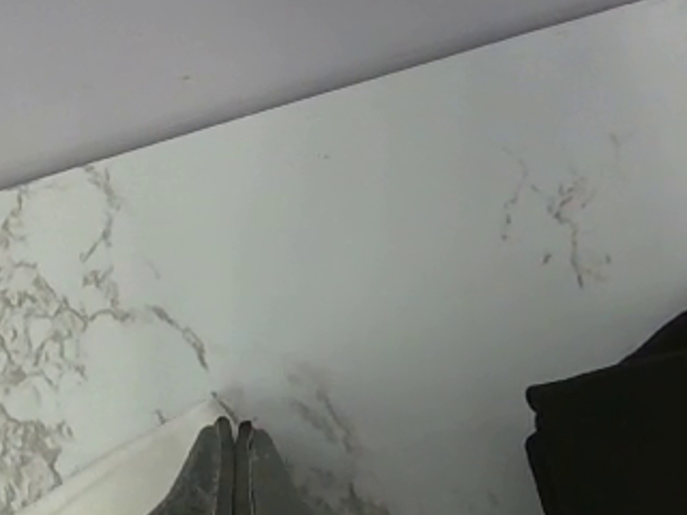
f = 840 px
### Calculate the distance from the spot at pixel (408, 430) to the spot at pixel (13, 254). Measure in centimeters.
~9 centimeters.

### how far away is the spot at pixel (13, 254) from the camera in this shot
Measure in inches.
~7 inches.

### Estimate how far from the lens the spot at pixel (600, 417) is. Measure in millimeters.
~125 millimeters.

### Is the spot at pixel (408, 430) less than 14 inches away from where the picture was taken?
Yes.

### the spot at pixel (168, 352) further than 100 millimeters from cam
Yes.

